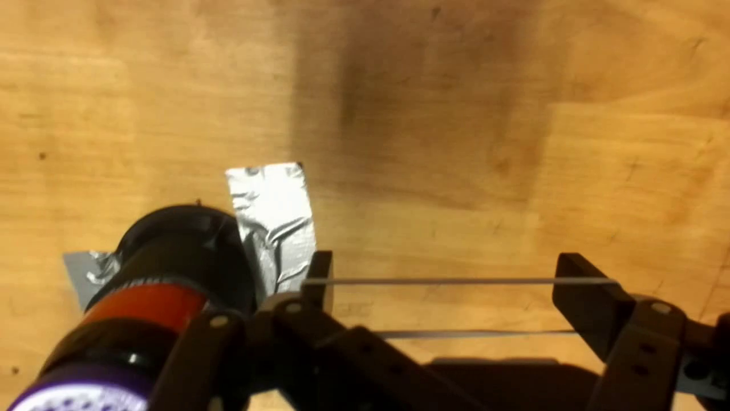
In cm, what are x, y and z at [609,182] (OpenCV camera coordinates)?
(16.5, -1.7, 28.6)

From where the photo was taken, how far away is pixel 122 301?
0.19 metres

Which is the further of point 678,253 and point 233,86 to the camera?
point 678,253

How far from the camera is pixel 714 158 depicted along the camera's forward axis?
0.28 metres

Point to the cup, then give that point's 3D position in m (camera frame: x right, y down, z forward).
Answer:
[143,307], at (-0.101, 0.045, 0.189)

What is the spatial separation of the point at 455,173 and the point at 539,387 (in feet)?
0.65

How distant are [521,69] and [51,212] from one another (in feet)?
1.01

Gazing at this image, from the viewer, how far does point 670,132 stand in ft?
0.90

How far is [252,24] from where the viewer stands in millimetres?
236

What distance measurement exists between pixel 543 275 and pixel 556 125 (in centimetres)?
11.1

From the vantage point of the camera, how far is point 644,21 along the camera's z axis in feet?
0.81

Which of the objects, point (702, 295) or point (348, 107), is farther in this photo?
point (702, 295)

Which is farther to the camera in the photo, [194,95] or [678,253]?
[678,253]

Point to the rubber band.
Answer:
(450, 280)

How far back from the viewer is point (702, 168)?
286mm

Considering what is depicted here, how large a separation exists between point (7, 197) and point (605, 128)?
0.38 metres

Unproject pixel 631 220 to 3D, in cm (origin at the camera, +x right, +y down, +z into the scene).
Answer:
(18.7, 0.9, 29.8)

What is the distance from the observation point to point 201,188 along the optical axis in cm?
26.8

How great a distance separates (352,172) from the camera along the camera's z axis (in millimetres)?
272
